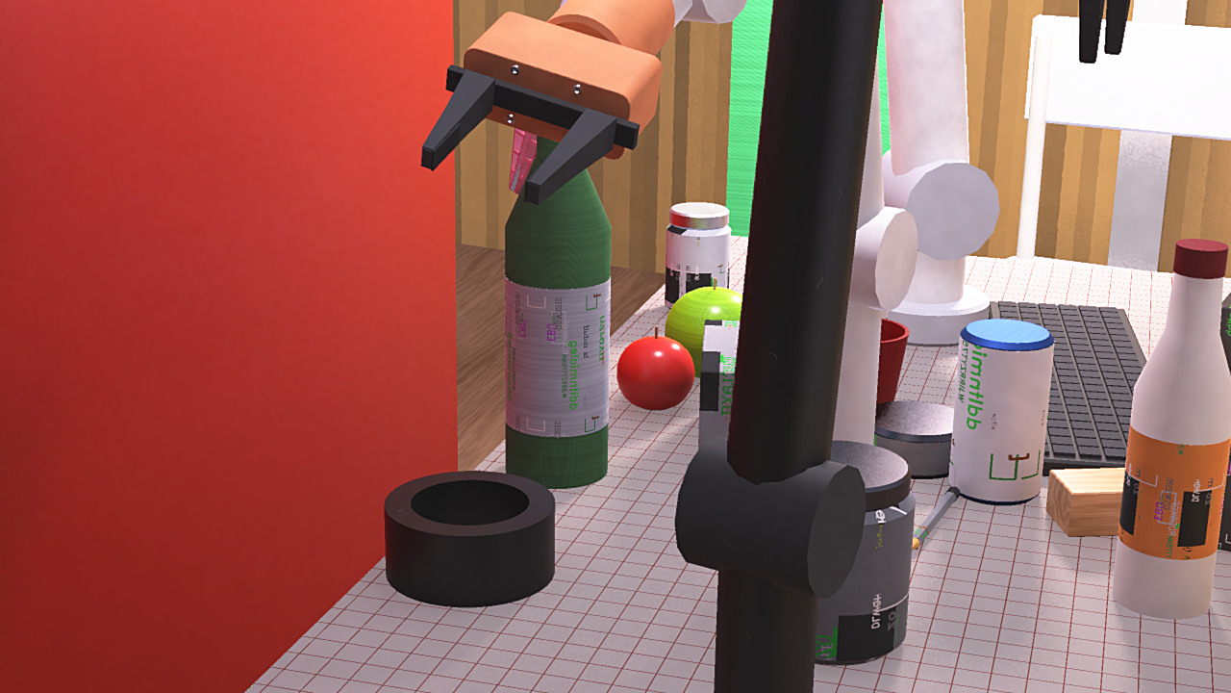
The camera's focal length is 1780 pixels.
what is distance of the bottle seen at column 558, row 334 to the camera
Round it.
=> 126 cm
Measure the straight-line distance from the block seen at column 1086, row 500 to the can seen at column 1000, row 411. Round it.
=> 9 cm
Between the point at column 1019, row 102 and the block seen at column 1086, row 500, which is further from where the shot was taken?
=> The point at column 1019, row 102
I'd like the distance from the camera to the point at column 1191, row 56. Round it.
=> 272 cm
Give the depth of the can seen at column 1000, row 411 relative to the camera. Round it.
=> 125 cm
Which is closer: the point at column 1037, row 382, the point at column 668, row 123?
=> The point at column 1037, row 382
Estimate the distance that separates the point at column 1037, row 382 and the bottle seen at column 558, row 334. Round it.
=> 34 cm
